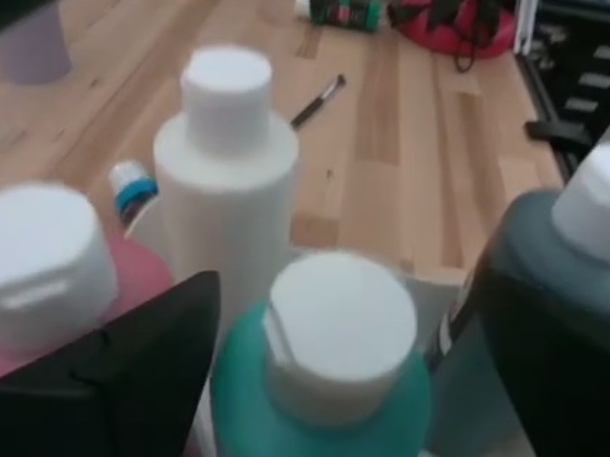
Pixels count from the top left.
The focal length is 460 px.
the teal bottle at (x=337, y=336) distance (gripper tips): 3 centimetres
